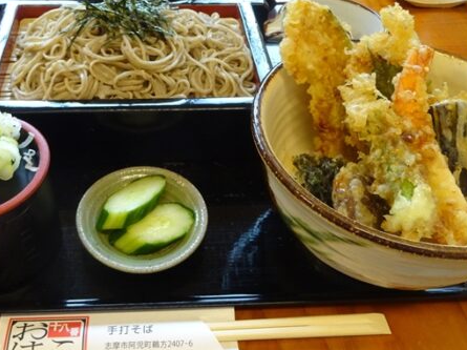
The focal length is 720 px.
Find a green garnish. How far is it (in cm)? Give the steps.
Location: (125, 17)
Edges: (76, 17), (166, 16)
Apparent span = √((166 - 76)² + (17 - 16)²) = 90 px
Real span ≈ 7.2 cm
Distance = focal length × real span / apparent span = 720 × 7.2 / 90 = 57.6 cm
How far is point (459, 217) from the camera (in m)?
0.39
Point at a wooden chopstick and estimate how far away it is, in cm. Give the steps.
Location: (300, 326)
Edges: (212, 330), (386, 324)
Apparent span = √((386 - 212)² + (330 - 324)²) = 174 px
Real span ≈ 10.1 cm
Distance = focal length × real span / apparent span = 720 × 10.1 / 174 = 41.8 cm
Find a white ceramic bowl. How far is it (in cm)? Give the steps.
Location: (169, 194)
Edges: (77, 223), (207, 219)
Apparent span = √((207 - 77)² + (223 - 219)²) = 130 px
Real span ≈ 8.1 cm
Distance = focal length × real span / apparent span = 720 × 8.1 / 130 = 44.9 cm
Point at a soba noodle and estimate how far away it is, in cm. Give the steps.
Location: (130, 59)
Edges: (13, 61), (250, 59)
Apparent span = √((250 - 13)² + (61 - 59)²) = 237 px
Real span ≈ 18.6 cm
Distance = focal length × real span / apparent span = 720 × 18.6 / 237 = 56.5 cm
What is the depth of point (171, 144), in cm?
51.3
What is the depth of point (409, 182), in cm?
38.8
